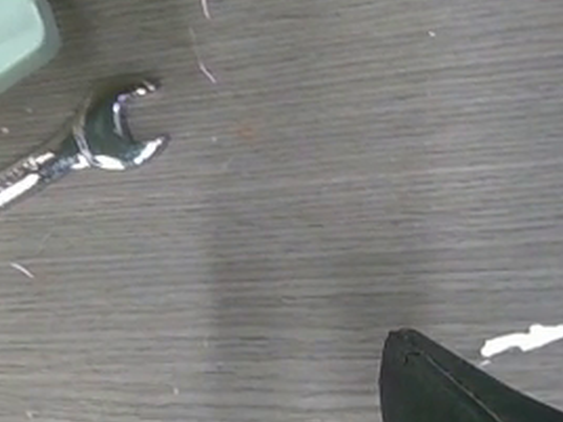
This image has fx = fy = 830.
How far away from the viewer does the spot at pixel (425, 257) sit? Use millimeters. 256 mm
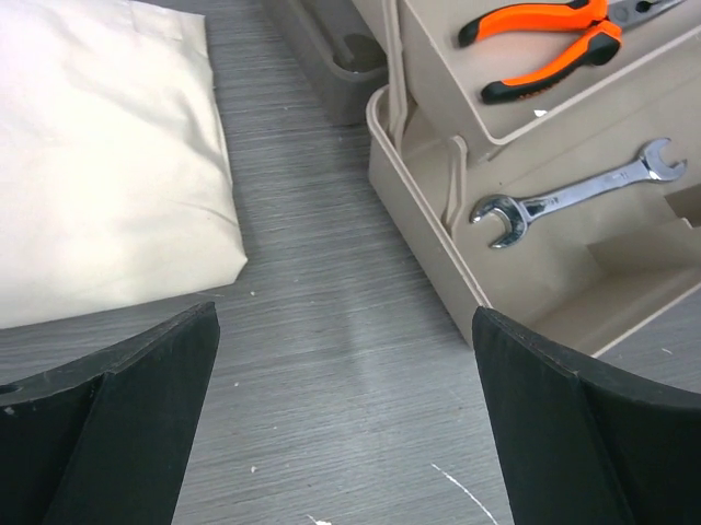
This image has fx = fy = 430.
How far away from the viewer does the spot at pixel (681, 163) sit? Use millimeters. 408 mm
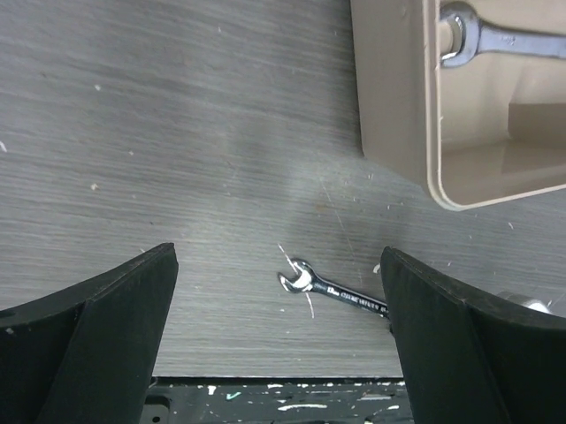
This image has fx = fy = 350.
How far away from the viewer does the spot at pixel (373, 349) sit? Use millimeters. 337 mm
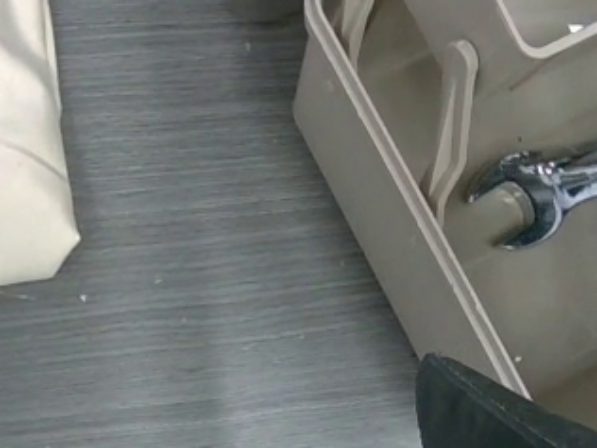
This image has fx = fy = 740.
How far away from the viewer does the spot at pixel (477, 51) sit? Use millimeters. 245 mm
